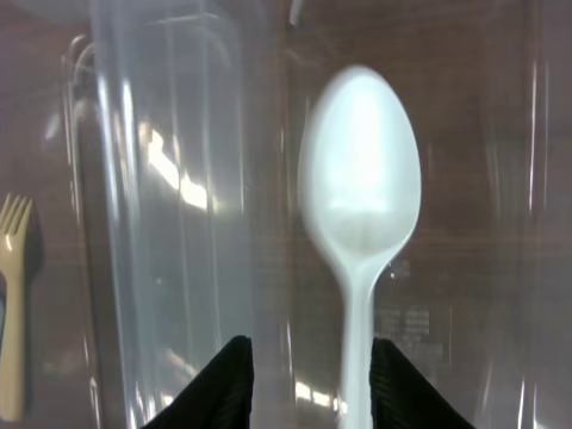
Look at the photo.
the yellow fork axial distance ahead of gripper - 5.4 in
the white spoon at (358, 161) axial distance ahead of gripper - 4.1 in
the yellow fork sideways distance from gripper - 7.5 in left
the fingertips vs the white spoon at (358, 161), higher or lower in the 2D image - lower
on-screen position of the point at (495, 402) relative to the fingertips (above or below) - below
